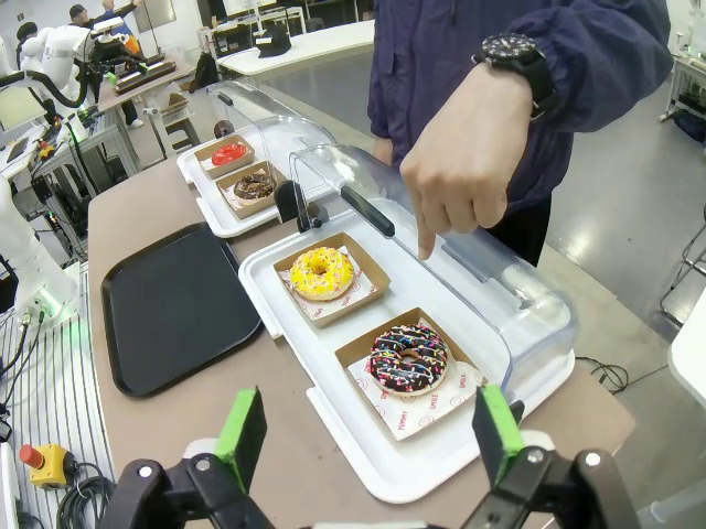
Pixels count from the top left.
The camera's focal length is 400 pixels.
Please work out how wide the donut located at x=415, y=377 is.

The estimated width of the donut located at x=415, y=377 is 3.6 inches.

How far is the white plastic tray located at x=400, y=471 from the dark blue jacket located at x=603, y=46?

Measured in 3D, the distance from the white plastic tray located at x=400, y=471 to the dark blue jacket located at x=603, y=46 is 18.1 inches.

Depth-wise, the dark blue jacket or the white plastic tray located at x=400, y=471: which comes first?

Out of the dark blue jacket and the white plastic tray located at x=400, y=471, closest to the camera is the dark blue jacket.

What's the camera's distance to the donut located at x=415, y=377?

The donut located at x=415, y=377 is at a depth of 17.1 inches.

